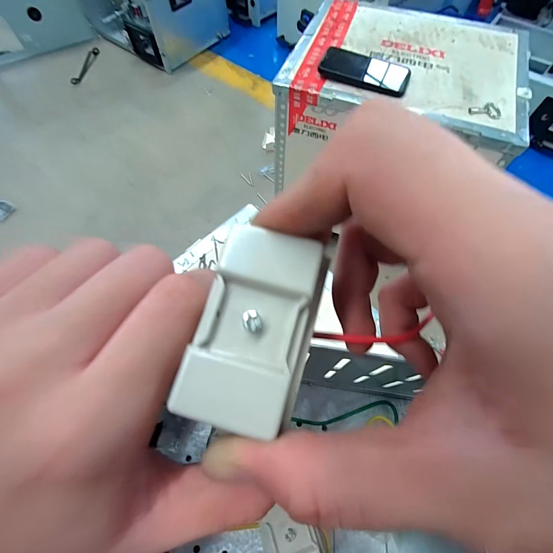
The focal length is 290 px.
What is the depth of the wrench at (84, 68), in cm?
138.6
